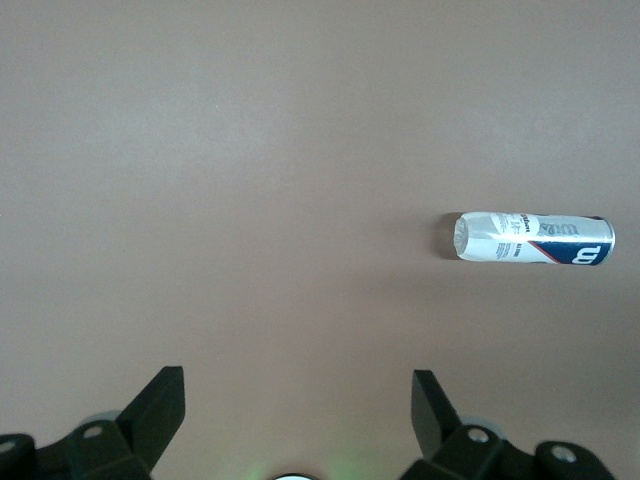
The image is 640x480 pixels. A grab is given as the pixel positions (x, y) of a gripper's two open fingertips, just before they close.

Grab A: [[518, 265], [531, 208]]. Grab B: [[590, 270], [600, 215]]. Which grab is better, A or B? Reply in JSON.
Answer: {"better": "A", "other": "off_balance"}

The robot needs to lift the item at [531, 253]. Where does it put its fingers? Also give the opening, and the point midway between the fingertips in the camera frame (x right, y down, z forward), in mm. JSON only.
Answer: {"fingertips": [[525, 266], [533, 207]], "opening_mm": 90, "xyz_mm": [311, -10, 582]}

